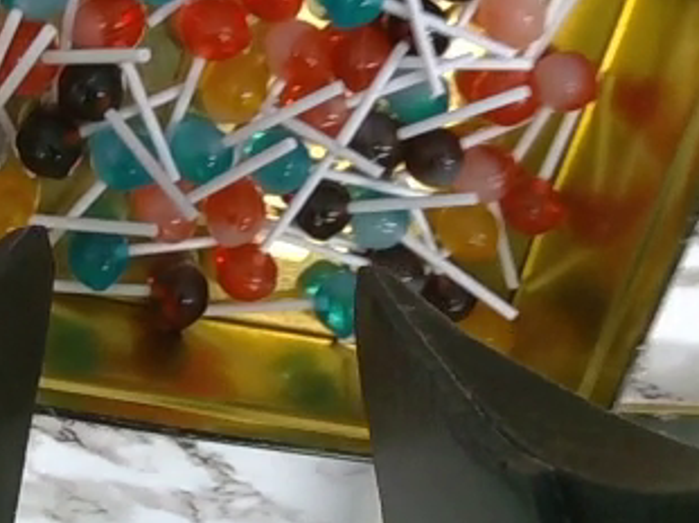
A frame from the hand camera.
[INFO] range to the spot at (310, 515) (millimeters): 251
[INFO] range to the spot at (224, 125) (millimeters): 186
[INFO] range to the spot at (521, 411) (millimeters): 89
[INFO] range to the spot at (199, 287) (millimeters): 197
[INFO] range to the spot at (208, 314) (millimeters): 205
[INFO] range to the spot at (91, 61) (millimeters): 171
